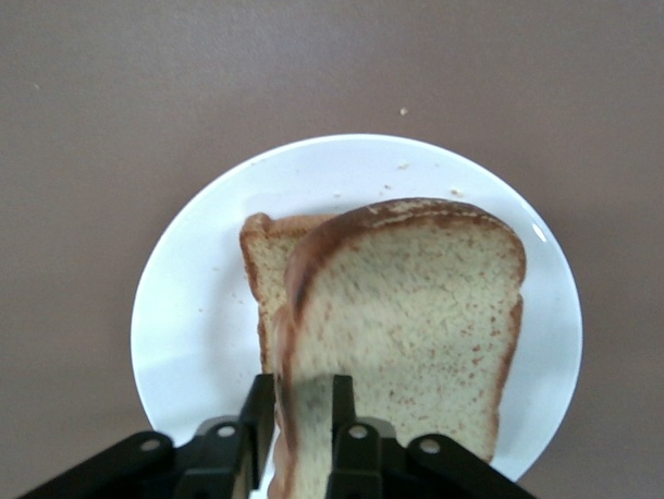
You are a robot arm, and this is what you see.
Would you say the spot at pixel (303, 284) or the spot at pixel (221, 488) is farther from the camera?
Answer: The spot at pixel (303, 284)
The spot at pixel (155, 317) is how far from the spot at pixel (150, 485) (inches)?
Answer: 4.1 inches
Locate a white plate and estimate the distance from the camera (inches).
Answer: (200, 291), 8.0 inches
